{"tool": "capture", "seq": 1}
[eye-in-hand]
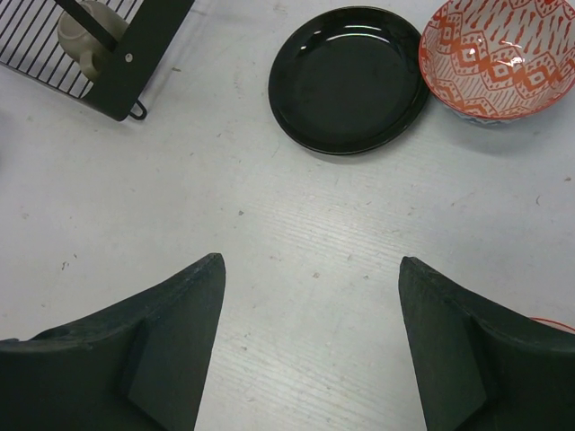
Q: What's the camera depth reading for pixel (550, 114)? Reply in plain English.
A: Measured from the camera, pixel (550, 114) is 309 mm away.
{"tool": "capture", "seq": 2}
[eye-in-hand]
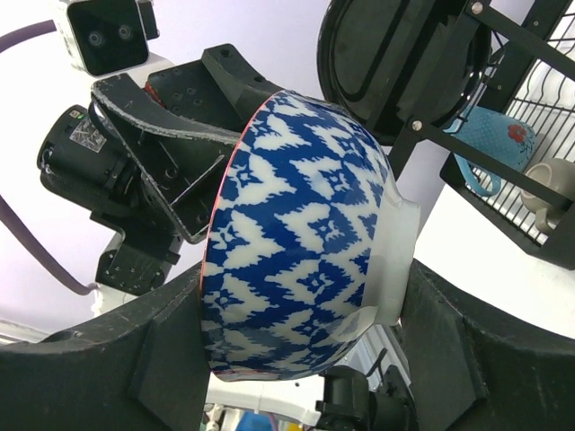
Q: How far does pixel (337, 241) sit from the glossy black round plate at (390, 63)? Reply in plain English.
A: Measured in 3D, the distance from the glossy black round plate at (390, 63) to pixel (337, 241) is 253 mm.
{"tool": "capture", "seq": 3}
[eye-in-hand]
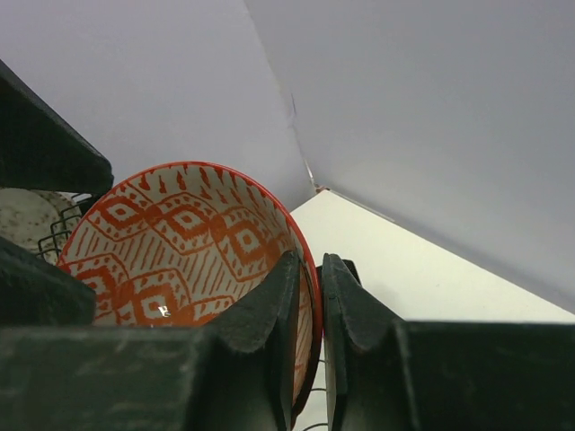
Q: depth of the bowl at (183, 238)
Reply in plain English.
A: The bowl at (183, 238) sits 184 mm from the camera.
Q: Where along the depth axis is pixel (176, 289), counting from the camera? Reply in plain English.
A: Pixel (176, 289) lies at roughly 189 mm from the camera.
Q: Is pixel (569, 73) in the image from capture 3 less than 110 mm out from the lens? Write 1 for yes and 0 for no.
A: 0
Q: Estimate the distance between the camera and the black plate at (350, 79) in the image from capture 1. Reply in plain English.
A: The depth of the black plate at (350, 79) in the image from capture 1 is 364 mm.
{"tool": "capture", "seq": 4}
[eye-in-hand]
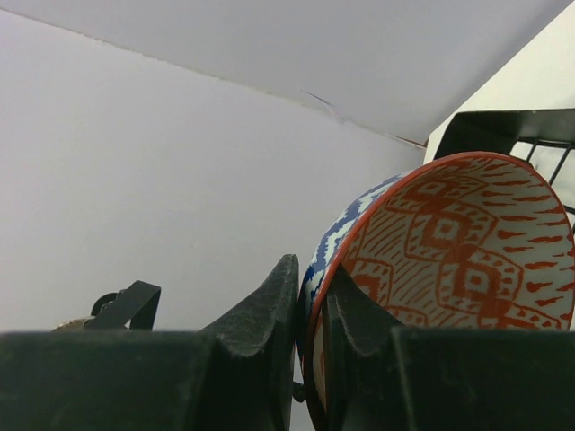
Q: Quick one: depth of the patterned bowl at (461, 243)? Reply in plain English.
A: The distance between the lens and the patterned bowl at (461, 243) is 158 mm.
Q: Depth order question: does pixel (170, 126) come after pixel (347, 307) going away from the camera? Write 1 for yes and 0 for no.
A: 1
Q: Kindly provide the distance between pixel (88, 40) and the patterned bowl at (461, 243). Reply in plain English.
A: The estimated distance from the patterned bowl at (461, 243) to pixel (88, 40) is 614 mm.
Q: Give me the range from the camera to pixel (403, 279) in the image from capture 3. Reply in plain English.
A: Pixel (403, 279) in the image from capture 3 sits 491 mm from the camera.
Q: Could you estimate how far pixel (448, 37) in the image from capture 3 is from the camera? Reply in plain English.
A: Pixel (448, 37) in the image from capture 3 appears at a camera distance of 335 mm.
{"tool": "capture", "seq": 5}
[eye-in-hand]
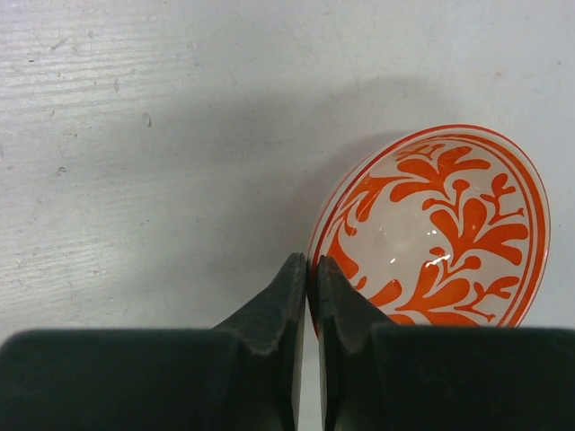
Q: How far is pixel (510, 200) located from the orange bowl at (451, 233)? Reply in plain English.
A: Going straight from pixel (510, 200) to the orange bowl at (451, 233) covers 30 mm.
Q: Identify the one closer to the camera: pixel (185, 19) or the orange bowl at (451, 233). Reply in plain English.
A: Comparing pixel (185, 19) with the orange bowl at (451, 233), the nearer to the camera is pixel (185, 19).
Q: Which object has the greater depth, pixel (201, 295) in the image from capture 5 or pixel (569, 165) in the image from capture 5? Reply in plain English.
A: Of the two, pixel (201, 295) in the image from capture 5 and pixel (569, 165) in the image from capture 5, the farther is pixel (569, 165) in the image from capture 5.
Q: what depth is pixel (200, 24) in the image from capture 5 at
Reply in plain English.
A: The camera is separated from pixel (200, 24) in the image from capture 5 by 160 mm.
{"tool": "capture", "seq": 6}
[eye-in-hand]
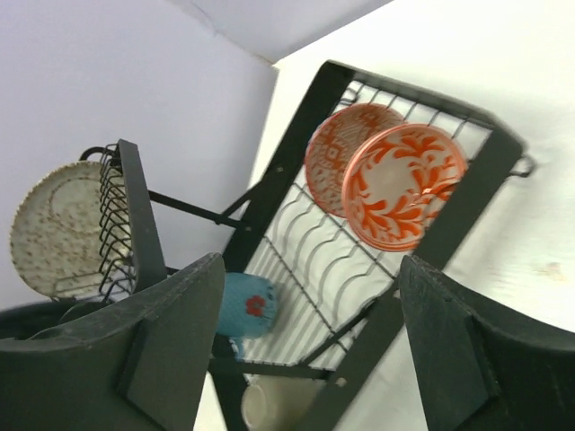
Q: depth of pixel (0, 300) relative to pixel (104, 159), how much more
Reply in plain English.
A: Subtracting the depth of pixel (104, 159) from that of pixel (0, 300) gives 143 mm.
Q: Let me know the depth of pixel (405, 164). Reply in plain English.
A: Looking through the camera, pixel (405, 164) is about 354 mm away.
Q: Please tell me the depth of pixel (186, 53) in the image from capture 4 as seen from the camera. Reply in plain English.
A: The depth at pixel (186, 53) in the image from capture 4 is 551 mm.
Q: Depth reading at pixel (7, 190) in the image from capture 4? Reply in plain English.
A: The distance between the lens and pixel (7, 190) in the image from capture 4 is 531 mm.
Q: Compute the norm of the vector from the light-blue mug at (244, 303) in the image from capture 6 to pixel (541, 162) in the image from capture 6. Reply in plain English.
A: The light-blue mug at (244, 303) in the image from capture 6 and pixel (541, 162) in the image from capture 6 sit about 345 mm from each other.
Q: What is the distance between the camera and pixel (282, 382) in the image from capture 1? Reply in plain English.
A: Seen from the camera, pixel (282, 382) in the image from capture 1 lies at a depth of 328 mm.
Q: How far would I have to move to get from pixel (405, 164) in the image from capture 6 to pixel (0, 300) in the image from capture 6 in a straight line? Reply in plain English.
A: distance from pixel (405, 164) in the image from capture 6 to pixel (0, 300) in the image from capture 6 is roughly 570 mm
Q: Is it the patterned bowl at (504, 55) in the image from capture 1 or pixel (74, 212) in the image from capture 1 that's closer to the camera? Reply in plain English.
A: Comparing the patterned bowl at (504, 55) in the image from capture 1 and pixel (74, 212) in the image from capture 1, the smaller distance from the camera belongs to the patterned bowl at (504, 55) in the image from capture 1.
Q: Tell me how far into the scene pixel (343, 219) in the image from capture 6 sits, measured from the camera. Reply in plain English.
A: Relative to the camera, pixel (343, 219) in the image from capture 6 sits at a depth of 450 mm.
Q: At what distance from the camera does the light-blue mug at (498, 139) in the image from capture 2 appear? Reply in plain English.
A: The camera is separated from the light-blue mug at (498, 139) in the image from capture 2 by 473 mm.
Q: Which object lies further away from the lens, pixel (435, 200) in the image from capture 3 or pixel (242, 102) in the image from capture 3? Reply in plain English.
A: For pixel (435, 200) in the image from capture 3 versus pixel (242, 102) in the image from capture 3, the deeper object is pixel (242, 102) in the image from capture 3.
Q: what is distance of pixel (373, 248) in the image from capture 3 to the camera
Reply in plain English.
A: The estimated depth of pixel (373, 248) in the image from capture 3 from the camera is 558 mm.
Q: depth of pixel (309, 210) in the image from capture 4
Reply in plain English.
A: Relative to the camera, pixel (309, 210) in the image from capture 4 sits at a depth of 559 mm.
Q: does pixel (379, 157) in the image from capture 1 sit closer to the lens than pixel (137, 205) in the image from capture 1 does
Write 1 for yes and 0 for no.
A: 1
